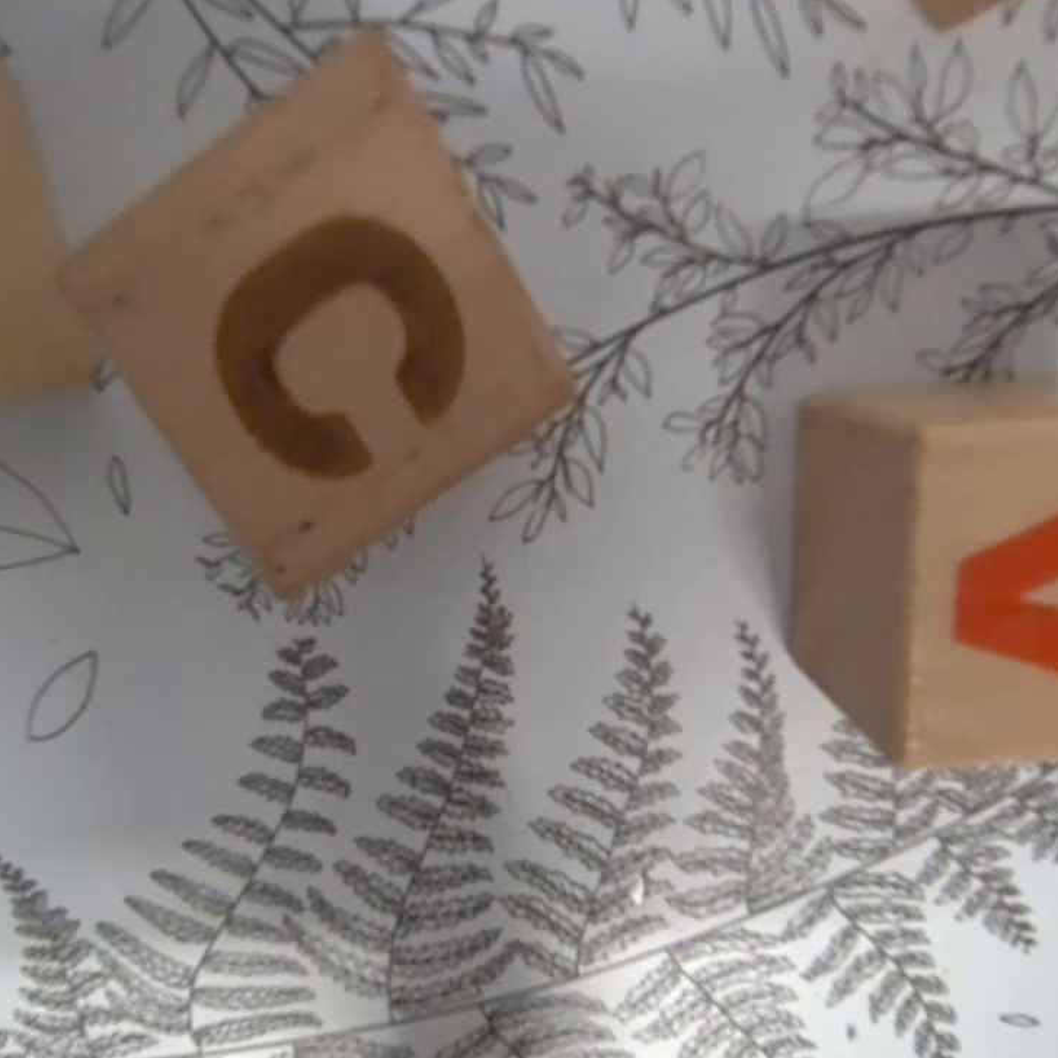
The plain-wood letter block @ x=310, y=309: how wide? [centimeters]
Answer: roughly 2.9 cm
